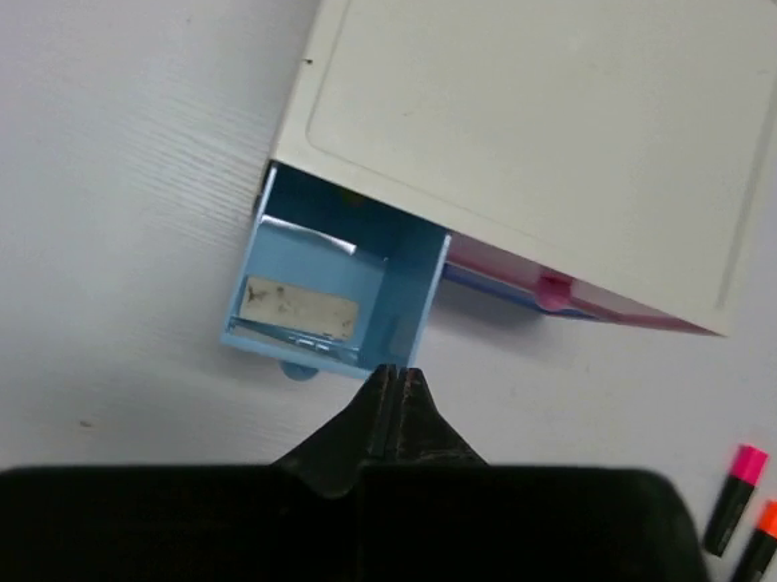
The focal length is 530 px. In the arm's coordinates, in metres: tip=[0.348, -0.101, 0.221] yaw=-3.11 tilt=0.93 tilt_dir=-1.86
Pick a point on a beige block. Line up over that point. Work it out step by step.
Beige block: pixel (304, 309)
Going straight down, the gripper lands at: (342, 358)
Gap right in the picture ≈ -0.006 m
Gap up in the picture ≈ 0.019 m
Picture right, in the arm's axes = (cos(yaw), sin(yaw)) = (cos(-3.11), sin(-3.11)) = (-1.000, -0.032)
Picture up, in the arm's axes = (-sin(yaw), cos(yaw)) = (0.032, -1.000)
Move = gap right × picture right + gap up × picture up = -0.006 × (-1.000, -0.032) + 0.019 × (0.032, -1.000) = (0.007, -0.019) m
New position = tip + move = (0.348, -0.101) + (0.007, -0.019) = (0.355, -0.120) m
Distance to move = √(0.007² + (-0.019)²) = 0.02025 m
Lined up already (within 0.02 m)? 0.02025 ≥ 0.02, so no
